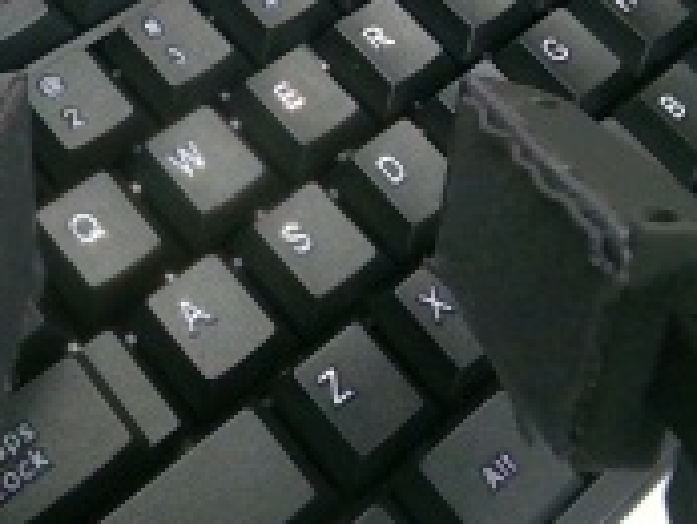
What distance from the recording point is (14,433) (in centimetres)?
10.3

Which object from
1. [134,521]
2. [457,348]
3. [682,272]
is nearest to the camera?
[682,272]

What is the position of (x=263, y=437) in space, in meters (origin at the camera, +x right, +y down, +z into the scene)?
(-0.011, 0.022, 0.112)

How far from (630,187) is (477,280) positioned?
0.021 meters

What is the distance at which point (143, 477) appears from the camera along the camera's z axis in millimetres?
110

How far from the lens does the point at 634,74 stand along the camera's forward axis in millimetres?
156

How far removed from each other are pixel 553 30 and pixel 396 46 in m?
0.028

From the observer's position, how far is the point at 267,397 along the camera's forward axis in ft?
0.385

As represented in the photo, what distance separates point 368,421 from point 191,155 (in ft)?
0.145

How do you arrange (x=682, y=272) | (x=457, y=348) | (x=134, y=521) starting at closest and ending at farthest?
(x=682, y=272), (x=134, y=521), (x=457, y=348)

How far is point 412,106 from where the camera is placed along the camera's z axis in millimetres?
143

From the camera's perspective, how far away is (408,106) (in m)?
0.142

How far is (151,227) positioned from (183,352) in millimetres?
18

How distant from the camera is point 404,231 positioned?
0.129m

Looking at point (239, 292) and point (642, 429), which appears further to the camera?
point (239, 292)

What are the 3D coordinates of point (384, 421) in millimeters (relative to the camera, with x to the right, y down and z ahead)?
(4, 21, 117)

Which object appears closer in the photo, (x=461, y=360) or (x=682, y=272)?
(x=682, y=272)

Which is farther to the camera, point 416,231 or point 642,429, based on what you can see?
point 416,231

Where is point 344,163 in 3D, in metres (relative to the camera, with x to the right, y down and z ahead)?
(-0.001, -0.015, 0.132)

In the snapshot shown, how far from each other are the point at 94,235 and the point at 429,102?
5.7 centimetres

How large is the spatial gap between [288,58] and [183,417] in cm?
5.7

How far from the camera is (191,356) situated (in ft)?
0.369

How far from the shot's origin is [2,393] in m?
0.085
